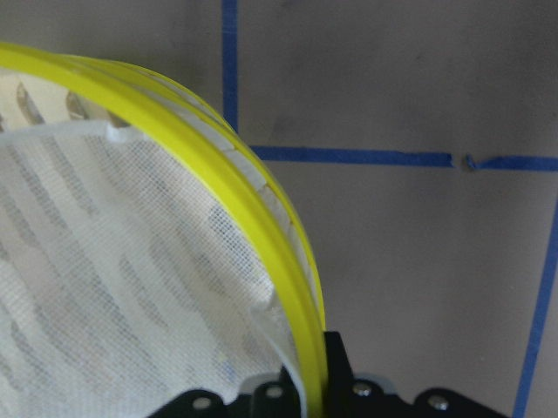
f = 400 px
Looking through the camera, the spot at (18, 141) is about 14.6 cm away.
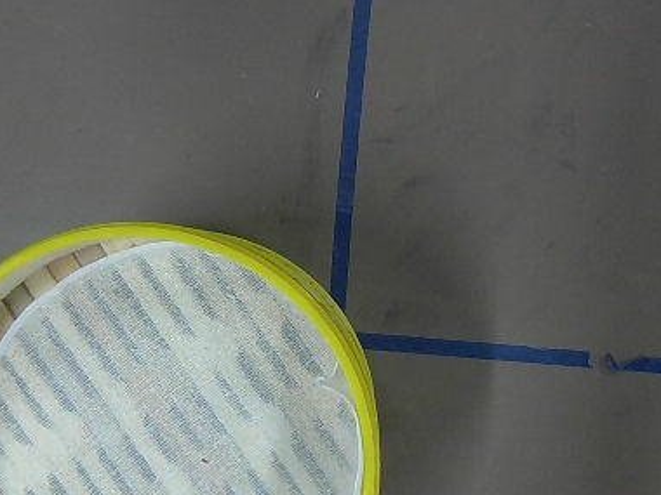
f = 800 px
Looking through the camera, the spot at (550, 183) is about 47.8 cm away.
